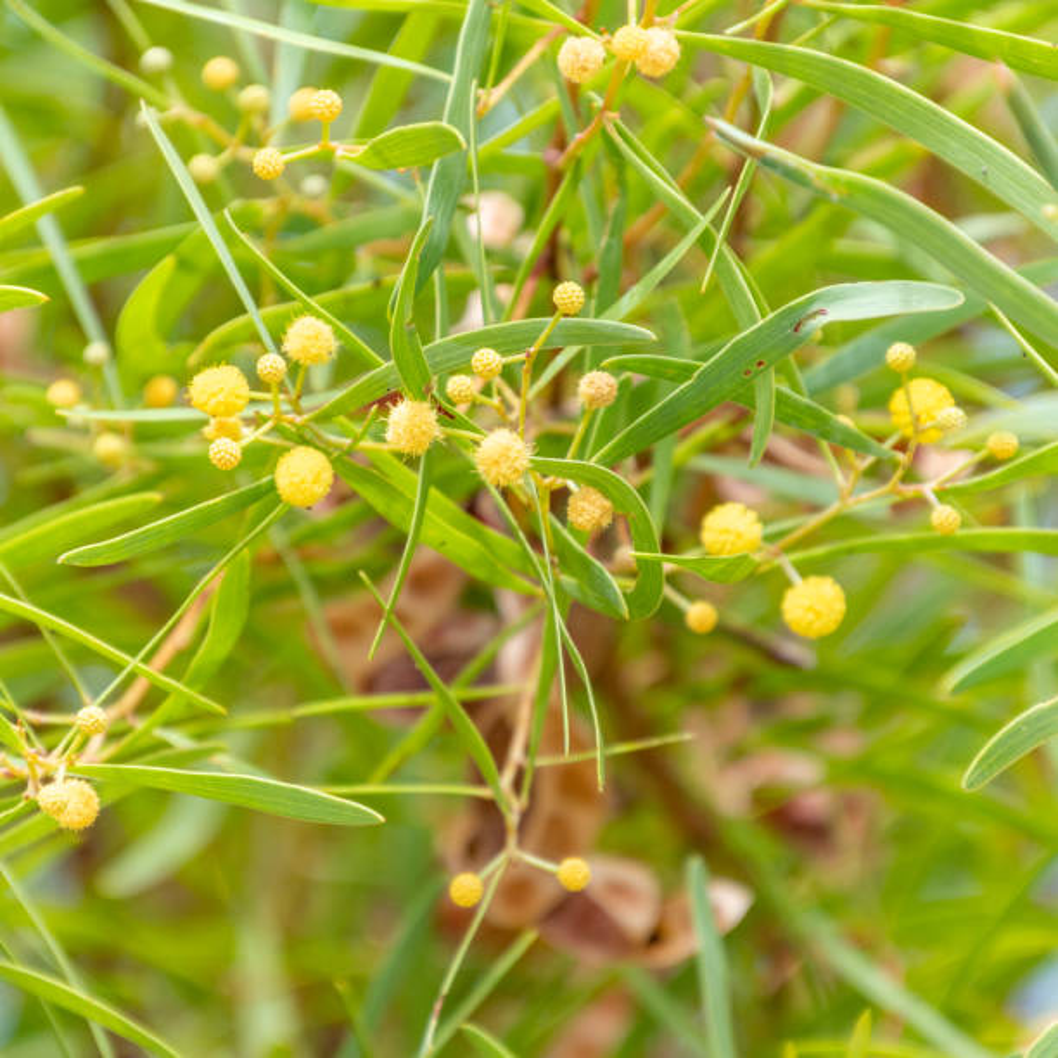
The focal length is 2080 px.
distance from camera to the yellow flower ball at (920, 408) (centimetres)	28.5
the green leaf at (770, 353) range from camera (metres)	0.251
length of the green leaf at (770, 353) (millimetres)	48
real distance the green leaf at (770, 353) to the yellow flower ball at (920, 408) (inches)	1.6
